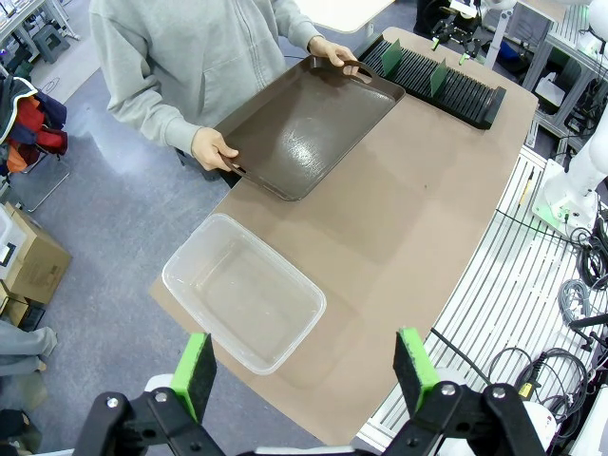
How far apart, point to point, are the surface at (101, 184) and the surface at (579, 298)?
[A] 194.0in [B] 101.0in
[B] 101.0in
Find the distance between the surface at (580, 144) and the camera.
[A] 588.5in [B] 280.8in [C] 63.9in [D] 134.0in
[C] 63.9in
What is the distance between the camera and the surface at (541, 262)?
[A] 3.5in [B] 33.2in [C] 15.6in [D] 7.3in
[B] 33.2in
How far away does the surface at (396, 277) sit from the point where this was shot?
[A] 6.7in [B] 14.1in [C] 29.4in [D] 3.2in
[C] 29.4in
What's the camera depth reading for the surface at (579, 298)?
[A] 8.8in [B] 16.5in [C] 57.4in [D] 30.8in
[D] 30.8in
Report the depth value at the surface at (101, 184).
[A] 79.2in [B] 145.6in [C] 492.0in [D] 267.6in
[A] 79.2in
